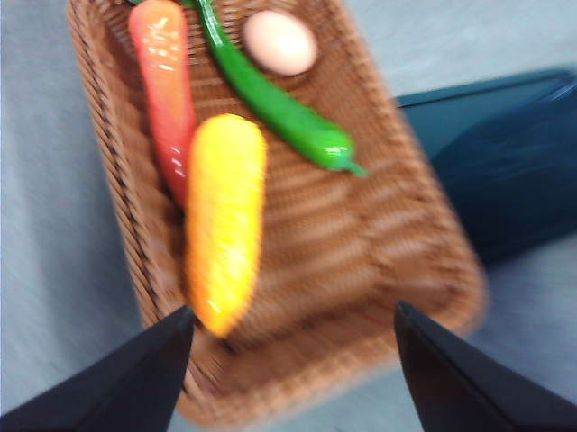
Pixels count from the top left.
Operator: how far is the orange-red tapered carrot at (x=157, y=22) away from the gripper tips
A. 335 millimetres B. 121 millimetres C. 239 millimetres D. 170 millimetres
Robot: C.
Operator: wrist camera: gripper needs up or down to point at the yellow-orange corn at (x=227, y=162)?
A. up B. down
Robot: A.
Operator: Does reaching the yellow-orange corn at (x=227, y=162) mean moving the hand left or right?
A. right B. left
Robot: B.
